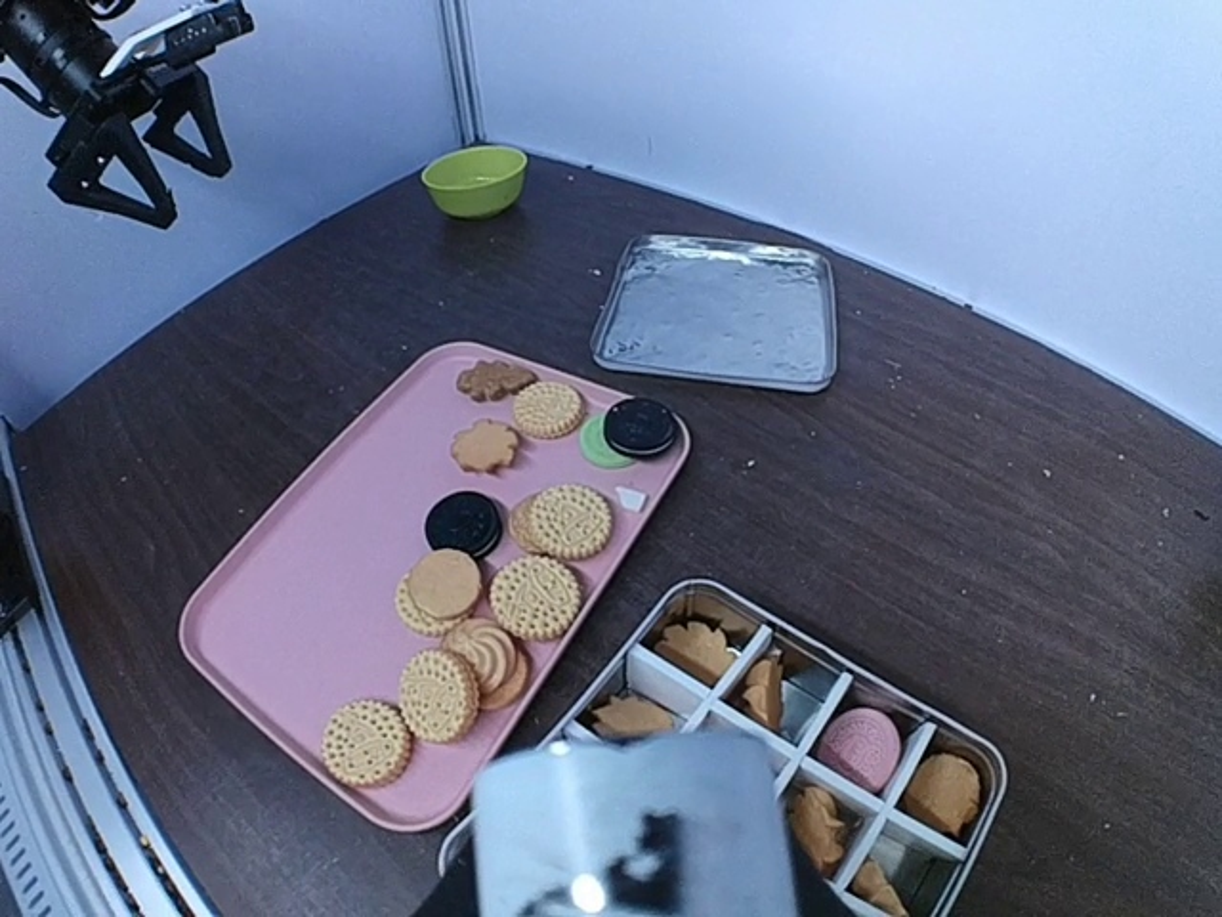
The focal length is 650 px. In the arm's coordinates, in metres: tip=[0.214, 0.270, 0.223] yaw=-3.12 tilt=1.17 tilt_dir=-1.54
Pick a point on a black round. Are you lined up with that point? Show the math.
Black round: pixel (638, 428)
Going straight down, the gripper lands at: (644, 896)
Error right in the picture ≈ 0.003 m
Error up in the picture ≈ 0.268 m
Picture right, in the arm's axes = (cos(yaw), sin(yaw)) = (cos(-3.12), sin(-3.12)) = (-1.000, -0.022)
Picture up, in the arm's axes = (-sin(yaw), cos(yaw)) = (0.022, -1.000)
Move = error right × picture right + error up × picture up = 0.003 × (-1.000, -0.022) + 0.268 × (0.022, -1.000) = (0.003, -0.268) m
Target = tip + move = (0.214, 0.270) + (0.003, -0.268) = (0.217, 0.002) m
Distance to move = √(0.003² + (-0.268)²) = 0.268 m
Lined up (within 0.02 m)? 0.268 ≥ 0.02, so no
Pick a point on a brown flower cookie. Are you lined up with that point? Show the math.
Brown flower cookie: pixel (489, 381)
Going straight down, the gripper lands at: (644, 896)
Error right in the picture ≈ -0.103 m
Error up in the picture ≈ 0.327 m
Picture right, in the arm's axes = (cos(yaw), sin(yaw)) = (cos(-3.12), sin(-3.12)) = (-1.000, -0.022)
Picture up, in the arm's axes = (-sin(yaw), cos(yaw)) = (0.022, -1.000)
Move = error right × picture right + error up × picture up = -0.103 × (-1.000, -0.022) + 0.327 × (0.022, -1.000) = (0.110, -0.325) m
Target = tip + move = (0.214, 0.270) + (0.110, -0.325) = (0.324, -0.055) m
Distance to move = √(0.110² + (-0.325)²) = 0.343 m
Lined up (within 0.02 m)? 0.343 ≥ 0.02, so no
